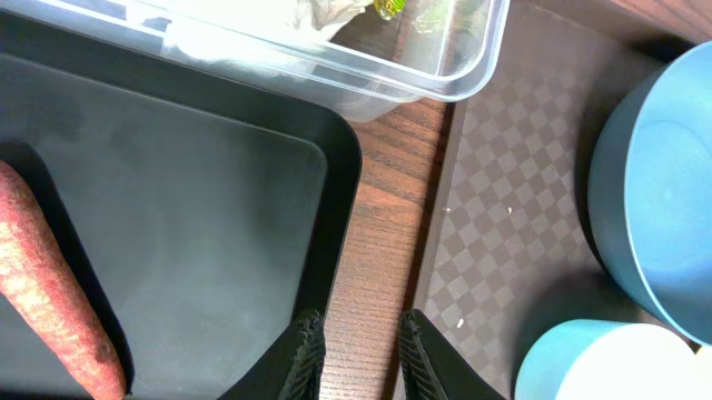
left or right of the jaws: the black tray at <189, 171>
Left
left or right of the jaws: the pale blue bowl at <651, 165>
Right
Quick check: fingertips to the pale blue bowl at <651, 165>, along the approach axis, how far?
19 centimeters
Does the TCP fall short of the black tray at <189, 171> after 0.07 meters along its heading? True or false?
True
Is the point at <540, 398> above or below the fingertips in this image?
Below
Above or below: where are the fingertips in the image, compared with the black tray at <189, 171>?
Below
